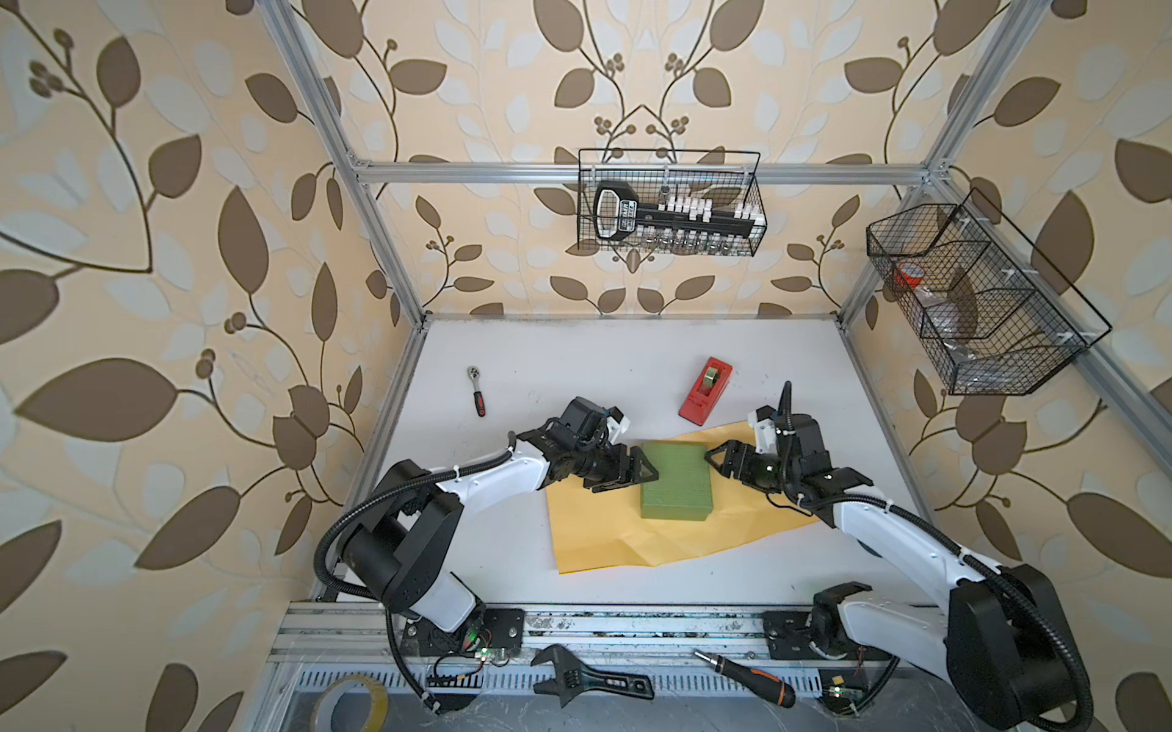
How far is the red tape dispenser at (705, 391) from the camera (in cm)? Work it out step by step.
Edges: (689, 423), (721, 359)
Physical size ≈ 16.7 cm
Apparent size = √((721 - 689)² + (423 - 359)²) = 72 px
Focal length ≈ 450 px
Distance from the camera = focal length × physical size / apparent size = 450 × 16.7 / 72 = 104.4 cm
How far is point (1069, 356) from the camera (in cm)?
62.5
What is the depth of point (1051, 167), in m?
0.688
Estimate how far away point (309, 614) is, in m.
0.787
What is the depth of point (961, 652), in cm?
43.4
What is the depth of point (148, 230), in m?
0.543
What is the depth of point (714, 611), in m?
0.784
